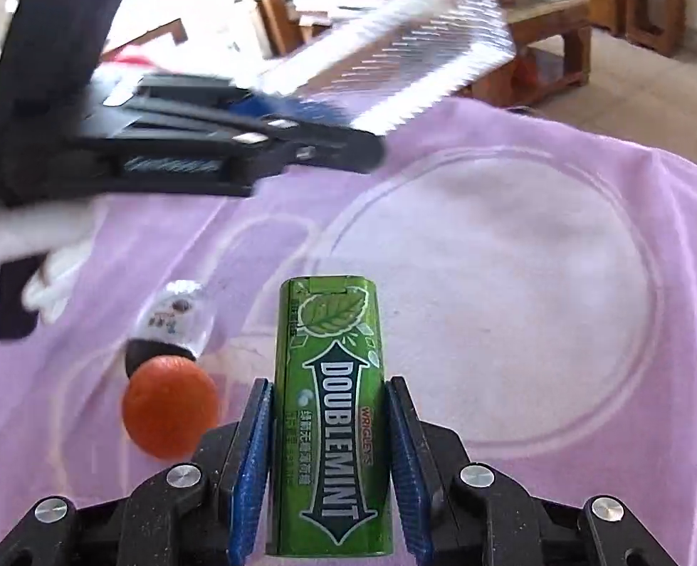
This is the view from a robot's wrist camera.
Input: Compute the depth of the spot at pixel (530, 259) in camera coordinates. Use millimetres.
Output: 189
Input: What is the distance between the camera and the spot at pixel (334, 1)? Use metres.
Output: 1.803
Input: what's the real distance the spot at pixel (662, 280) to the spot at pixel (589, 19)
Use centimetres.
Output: 194.4
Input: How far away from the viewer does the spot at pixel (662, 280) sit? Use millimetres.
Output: 163
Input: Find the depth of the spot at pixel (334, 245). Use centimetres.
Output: 22.5
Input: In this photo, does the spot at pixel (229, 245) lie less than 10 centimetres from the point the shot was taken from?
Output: No
